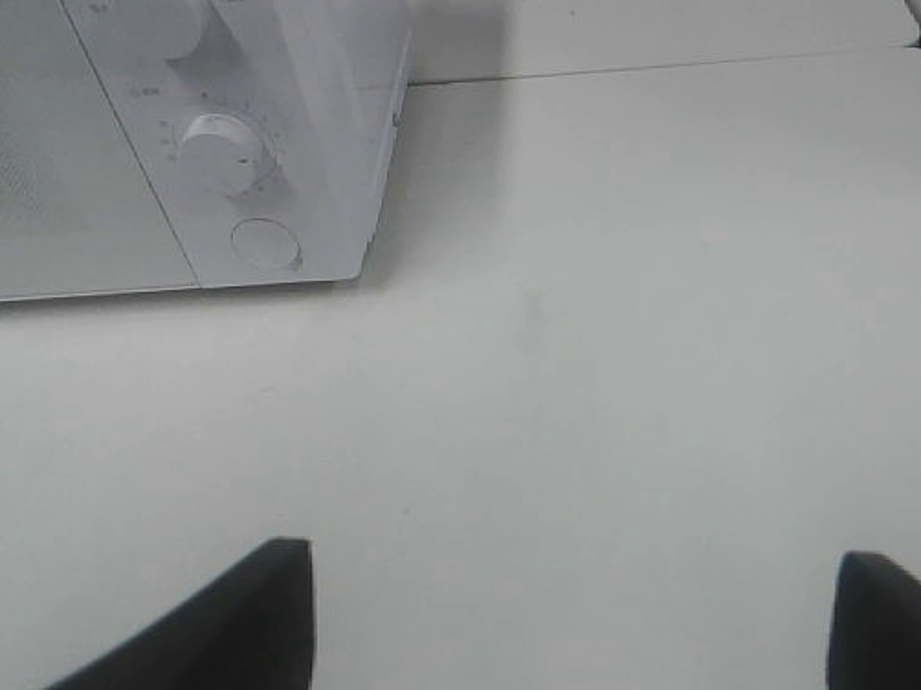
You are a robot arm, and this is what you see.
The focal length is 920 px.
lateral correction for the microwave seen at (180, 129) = left
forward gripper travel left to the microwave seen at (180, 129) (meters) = 0.373
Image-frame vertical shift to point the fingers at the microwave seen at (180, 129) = up
